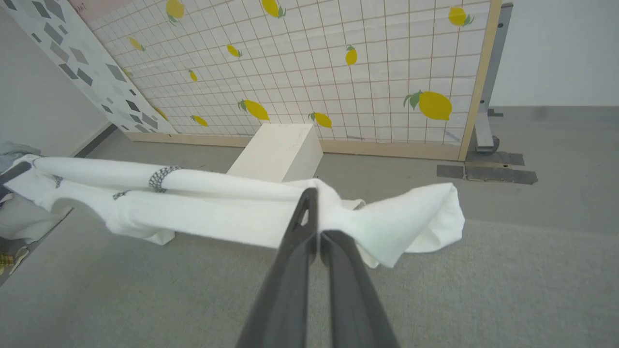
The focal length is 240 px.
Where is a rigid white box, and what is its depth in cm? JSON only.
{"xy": [280, 149], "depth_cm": 79.6}
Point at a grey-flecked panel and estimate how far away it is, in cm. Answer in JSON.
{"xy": [82, 63], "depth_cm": 104.5}
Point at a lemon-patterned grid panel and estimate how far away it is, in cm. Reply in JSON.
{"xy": [338, 72], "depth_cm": 66.0}
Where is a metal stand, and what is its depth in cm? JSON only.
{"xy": [485, 120], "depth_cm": 72.3}
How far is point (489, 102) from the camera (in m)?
0.742
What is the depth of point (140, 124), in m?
1.320
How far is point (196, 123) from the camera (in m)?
1.107
